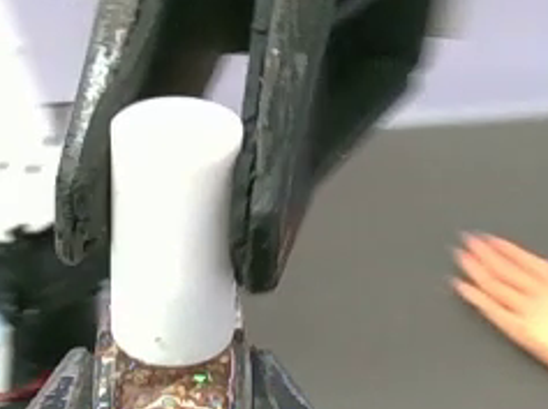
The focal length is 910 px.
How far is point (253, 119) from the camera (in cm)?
10.8
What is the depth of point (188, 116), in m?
0.105
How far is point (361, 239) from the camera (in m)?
0.763
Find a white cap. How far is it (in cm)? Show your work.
Location: (174, 227)
Endpoints: (173, 364), (177, 98)
Span in pixels = √((177 - 173)² + (364 - 98)²) = 266 px
Physical span ≈ 3.3 cm
Distance = focal length × physical span / span in pixels = 910 × 3.3 / 266 = 11.3 cm
